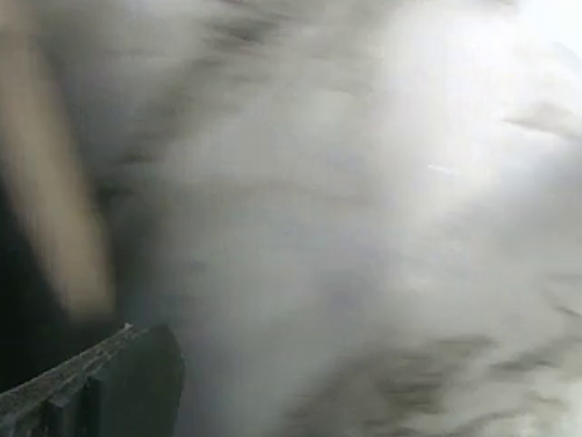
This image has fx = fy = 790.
[request] Depth of the spot at pixel column 138, row 97 from the viewer? [metres]
[reply] 0.268m
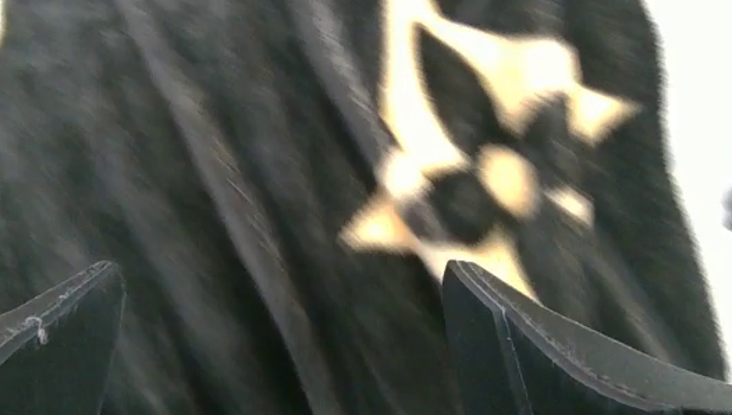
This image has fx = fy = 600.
[request] Depth of the spot at pixel column 171, row 38 from the viewer? [metres]
[reply] 0.205m
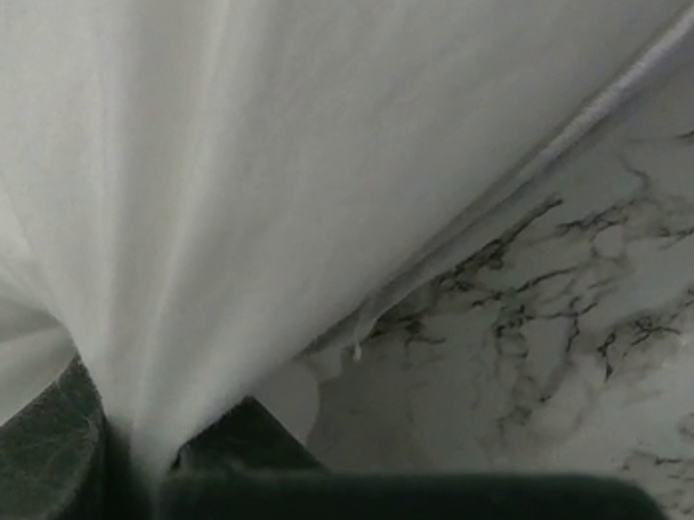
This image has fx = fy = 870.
[request] Depth of the spot at pixel column 585, row 367 from the viewer? [metres]
[reply] 0.300m
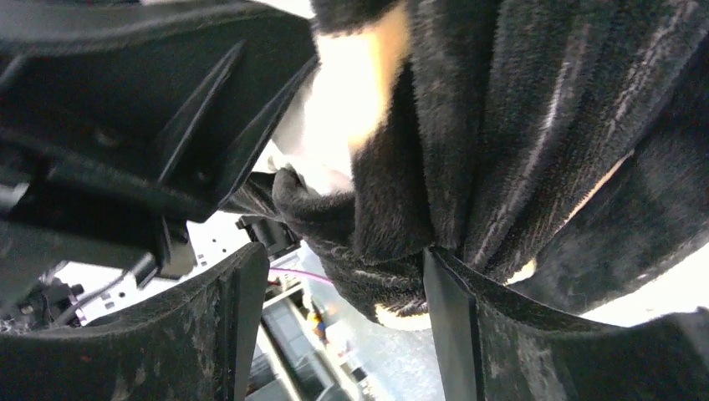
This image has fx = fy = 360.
[request] Depth of the spot at pixel column 406, row 333 from the viewer? [metres]
[reply] 0.530m
